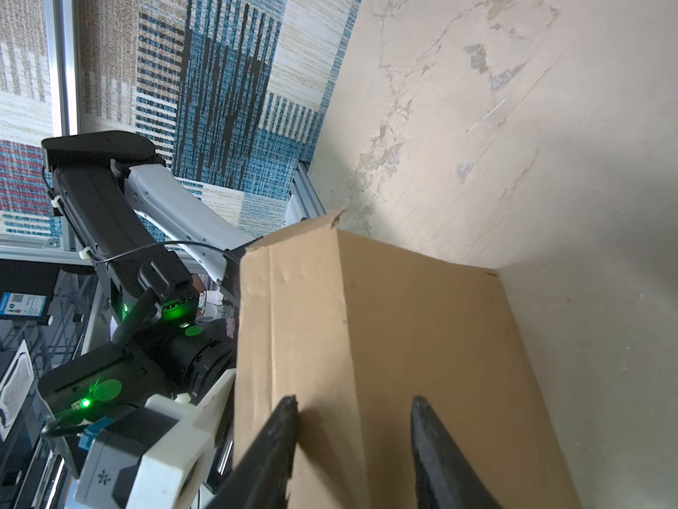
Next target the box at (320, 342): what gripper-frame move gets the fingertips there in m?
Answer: 0.010 m to the left, 0.017 m up and 0.013 m forward
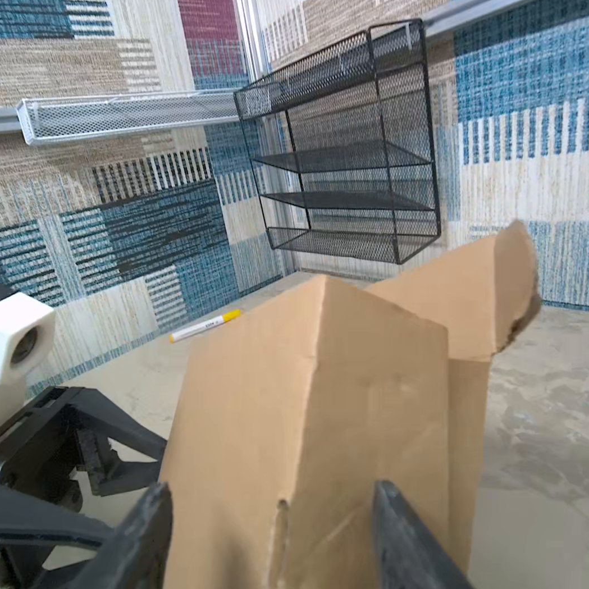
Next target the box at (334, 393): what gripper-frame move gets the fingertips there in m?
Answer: 0.018 m to the right, 0.020 m up and 0.016 m forward
